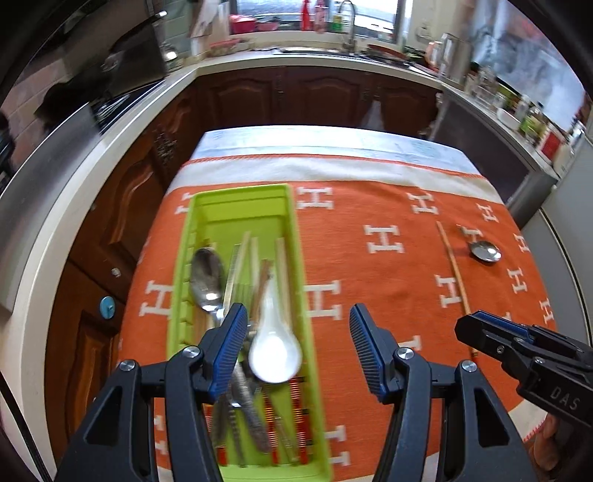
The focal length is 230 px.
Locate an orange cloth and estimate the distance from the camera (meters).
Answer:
[371, 260], 0.261 meters

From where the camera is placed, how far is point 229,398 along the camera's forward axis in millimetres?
165

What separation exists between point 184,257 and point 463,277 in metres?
0.34

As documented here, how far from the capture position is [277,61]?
0.64 meters

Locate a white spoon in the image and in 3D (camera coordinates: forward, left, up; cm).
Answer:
[276, 352], at (17.5, 1.5, -8.3)

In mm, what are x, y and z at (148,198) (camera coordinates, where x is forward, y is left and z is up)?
(445, 344, 124)

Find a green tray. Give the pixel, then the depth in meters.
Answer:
(237, 208), 0.276 meters

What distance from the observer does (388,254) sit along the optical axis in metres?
0.27

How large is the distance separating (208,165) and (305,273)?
0.859ft

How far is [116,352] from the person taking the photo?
274 millimetres

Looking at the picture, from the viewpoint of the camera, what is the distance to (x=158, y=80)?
1.769 feet

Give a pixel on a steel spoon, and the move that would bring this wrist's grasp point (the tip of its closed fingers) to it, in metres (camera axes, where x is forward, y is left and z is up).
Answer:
(206, 276), offset (0.082, 0.088, 0.010)

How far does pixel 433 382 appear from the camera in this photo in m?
0.06

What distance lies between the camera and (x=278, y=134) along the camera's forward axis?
0.43m

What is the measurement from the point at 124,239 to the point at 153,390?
41.0 cm

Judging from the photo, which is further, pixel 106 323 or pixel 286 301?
pixel 106 323

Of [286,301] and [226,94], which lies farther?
[226,94]

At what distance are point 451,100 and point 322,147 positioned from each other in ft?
2.83

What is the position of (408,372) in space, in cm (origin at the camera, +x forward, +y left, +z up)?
(6.5, -4.0, -4.2)

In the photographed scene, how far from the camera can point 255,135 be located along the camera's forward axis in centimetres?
42.8

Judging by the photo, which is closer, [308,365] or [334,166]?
[308,365]
